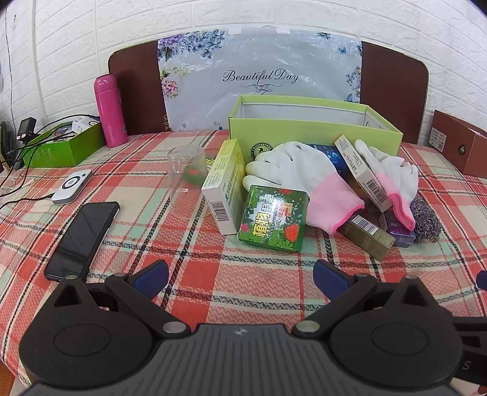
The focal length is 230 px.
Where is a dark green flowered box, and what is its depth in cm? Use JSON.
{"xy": [274, 219], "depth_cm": 22.6}
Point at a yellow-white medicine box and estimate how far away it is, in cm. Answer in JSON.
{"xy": [225, 183], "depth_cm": 23.6}
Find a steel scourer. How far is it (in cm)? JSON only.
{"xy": [426, 219], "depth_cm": 21.7}
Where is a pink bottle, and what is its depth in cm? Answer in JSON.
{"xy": [111, 111], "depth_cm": 47.5}
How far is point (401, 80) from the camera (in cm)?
39.3
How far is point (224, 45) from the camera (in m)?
0.417
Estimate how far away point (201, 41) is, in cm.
41.4
